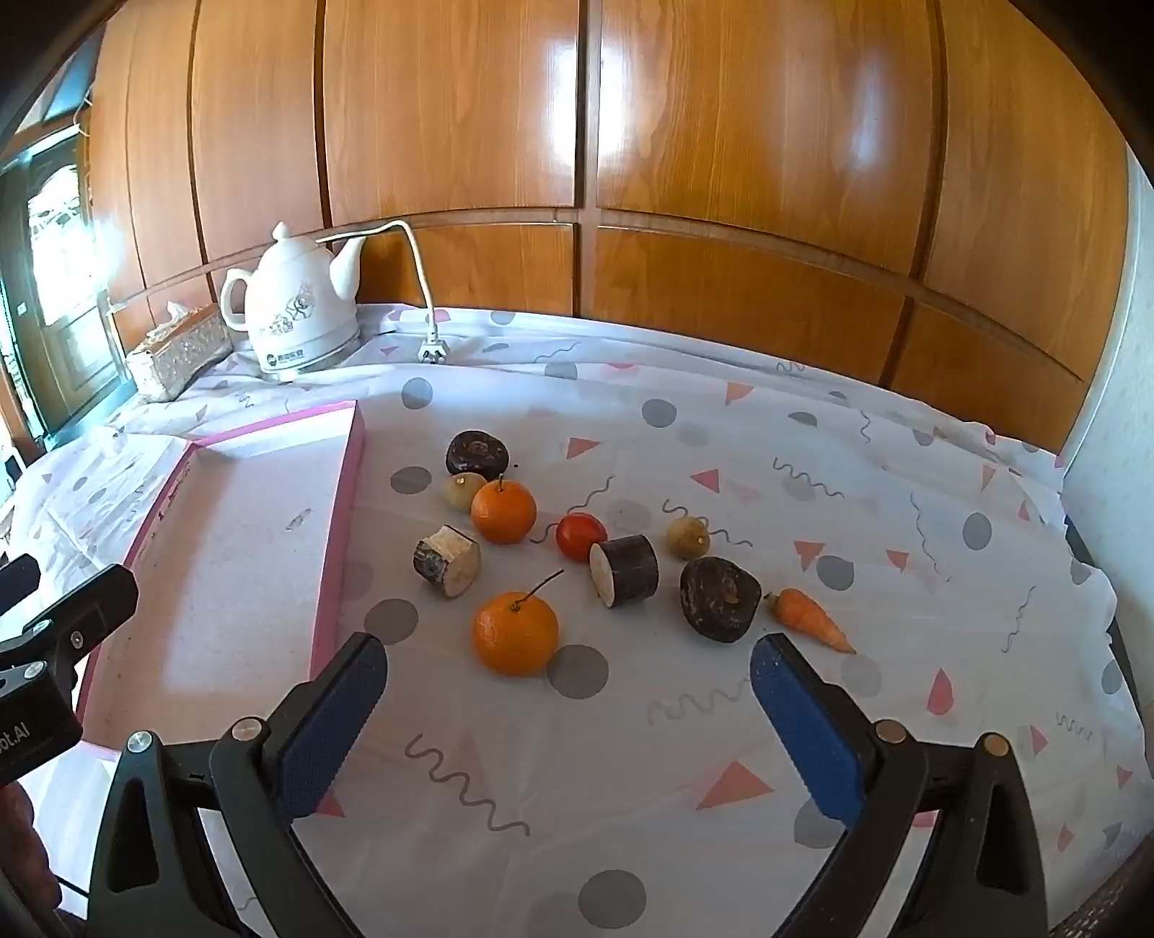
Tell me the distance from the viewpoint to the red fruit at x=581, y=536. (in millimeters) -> About 257 mm.
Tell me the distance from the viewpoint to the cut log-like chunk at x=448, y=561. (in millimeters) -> About 223 mm.
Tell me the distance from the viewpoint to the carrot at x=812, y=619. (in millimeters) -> About 221 mm.
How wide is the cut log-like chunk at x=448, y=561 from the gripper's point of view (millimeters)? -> About 36 mm.
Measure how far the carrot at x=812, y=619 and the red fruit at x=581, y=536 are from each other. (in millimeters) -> About 145 mm.
